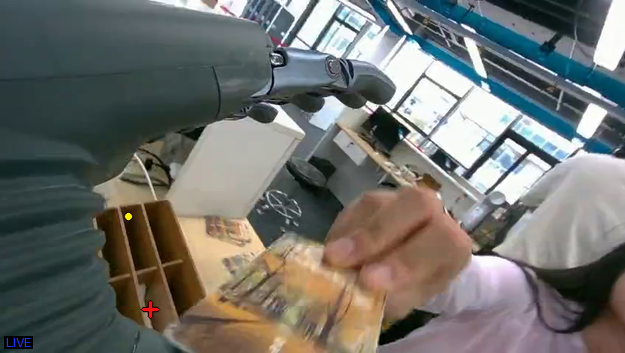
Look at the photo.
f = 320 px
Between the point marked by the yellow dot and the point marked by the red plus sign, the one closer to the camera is the point marked by the red plus sign.
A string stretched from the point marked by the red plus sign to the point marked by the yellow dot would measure one hundred seventeen millimetres.
